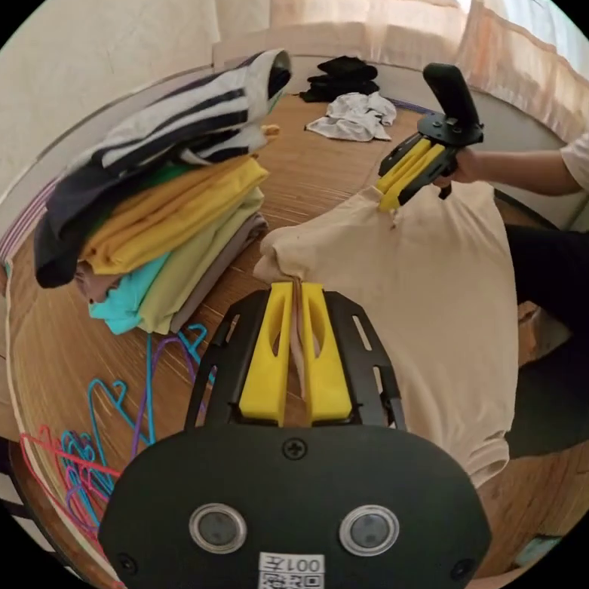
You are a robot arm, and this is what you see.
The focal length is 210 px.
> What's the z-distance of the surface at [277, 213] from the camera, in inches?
Roughly 15.5in
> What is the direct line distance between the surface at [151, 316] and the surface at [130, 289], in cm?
Roughly 4.1cm
